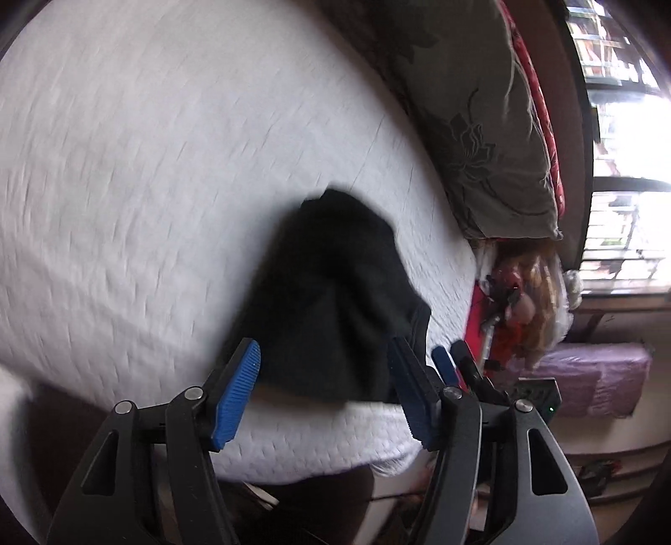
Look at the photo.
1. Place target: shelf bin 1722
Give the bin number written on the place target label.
Bin 1722
2. What's the spatial distance between the folded black fabric pants near (336, 302) and the white quilted bed cover near (146, 175)? (in metres) Tell me briefly.
About 0.152 meters apart.
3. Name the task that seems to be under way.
Folding or handling a garment
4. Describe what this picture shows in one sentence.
A gripper with blue-padded fingers is held over a piece of dark cloth lying on a pale quilted surface, with a grey pillow and a bright window beyond.
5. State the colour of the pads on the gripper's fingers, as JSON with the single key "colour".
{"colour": "blue"}
